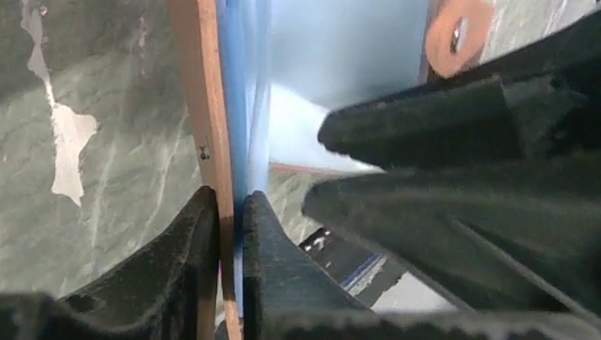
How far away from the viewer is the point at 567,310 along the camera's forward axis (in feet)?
0.500

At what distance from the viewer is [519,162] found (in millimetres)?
135

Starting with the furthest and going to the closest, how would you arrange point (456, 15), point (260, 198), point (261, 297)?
point (456, 15), point (260, 198), point (261, 297)

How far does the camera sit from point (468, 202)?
0.452ft

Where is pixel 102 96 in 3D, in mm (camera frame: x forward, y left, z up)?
(183, 66, 24)

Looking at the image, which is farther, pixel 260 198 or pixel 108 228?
pixel 108 228

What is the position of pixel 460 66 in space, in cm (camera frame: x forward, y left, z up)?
(17.2, -4.8, 3.1)

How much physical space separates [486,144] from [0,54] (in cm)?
13.6

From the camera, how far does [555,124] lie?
15.0cm

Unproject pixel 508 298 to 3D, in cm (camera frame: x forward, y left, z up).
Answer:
(16.1, -5.6, -3.4)

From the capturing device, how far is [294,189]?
299mm

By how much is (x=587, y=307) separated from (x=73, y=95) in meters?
0.155

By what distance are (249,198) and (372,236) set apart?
40mm

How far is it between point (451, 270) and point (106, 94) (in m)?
0.120

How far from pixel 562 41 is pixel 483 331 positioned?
14.0 cm

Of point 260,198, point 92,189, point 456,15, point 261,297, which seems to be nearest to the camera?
point 261,297

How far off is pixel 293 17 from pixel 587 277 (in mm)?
99

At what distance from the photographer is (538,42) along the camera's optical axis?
159mm

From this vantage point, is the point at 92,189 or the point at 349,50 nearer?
the point at 349,50

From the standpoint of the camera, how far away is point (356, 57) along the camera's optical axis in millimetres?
161

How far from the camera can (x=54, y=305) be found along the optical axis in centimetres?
3.6

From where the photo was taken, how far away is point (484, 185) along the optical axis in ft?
0.444

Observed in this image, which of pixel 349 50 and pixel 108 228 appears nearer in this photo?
pixel 349 50
